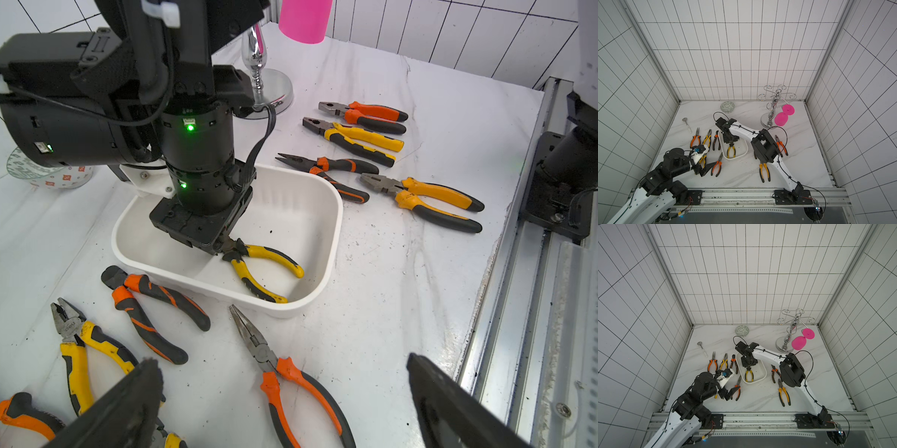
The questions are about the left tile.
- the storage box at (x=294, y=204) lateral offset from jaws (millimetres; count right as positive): 24
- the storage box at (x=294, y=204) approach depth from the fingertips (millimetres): 255
